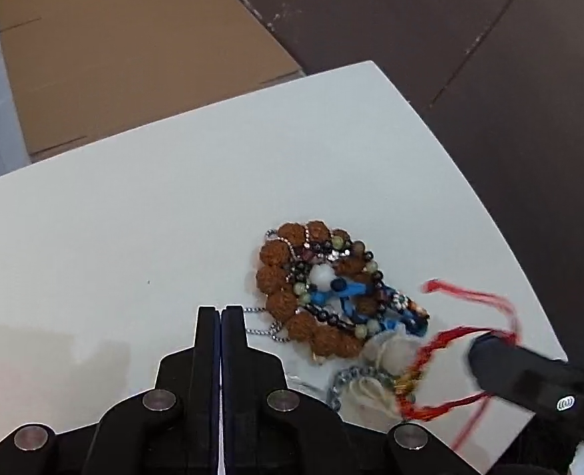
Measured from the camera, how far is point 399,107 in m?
0.36

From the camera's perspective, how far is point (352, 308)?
0.823 ft

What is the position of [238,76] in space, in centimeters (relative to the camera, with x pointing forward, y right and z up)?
(90.2, -11.7, 37.5)

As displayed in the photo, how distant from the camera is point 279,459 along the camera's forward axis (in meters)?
0.07

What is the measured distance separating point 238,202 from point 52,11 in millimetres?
975

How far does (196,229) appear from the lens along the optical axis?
0.26 meters

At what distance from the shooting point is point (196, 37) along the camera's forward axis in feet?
3.01

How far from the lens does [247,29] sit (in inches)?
38.65

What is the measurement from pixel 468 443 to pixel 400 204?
19.3cm

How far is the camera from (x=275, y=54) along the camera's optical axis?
0.97 m

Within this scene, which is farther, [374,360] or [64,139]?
[64,139]

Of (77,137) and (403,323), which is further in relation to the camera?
(77,137)

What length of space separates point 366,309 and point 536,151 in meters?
0.53

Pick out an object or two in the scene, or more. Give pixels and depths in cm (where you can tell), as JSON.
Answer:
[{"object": "red cord bracelet", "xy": [448, 372]}, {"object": "white table", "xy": [147, 228], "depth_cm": 24.8}]

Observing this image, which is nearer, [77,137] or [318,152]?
[318,152]

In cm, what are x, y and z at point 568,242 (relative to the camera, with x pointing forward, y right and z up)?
(59.9, 48.6, -1.8)

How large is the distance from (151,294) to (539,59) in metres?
0.63

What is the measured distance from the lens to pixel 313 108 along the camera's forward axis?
33.2cm
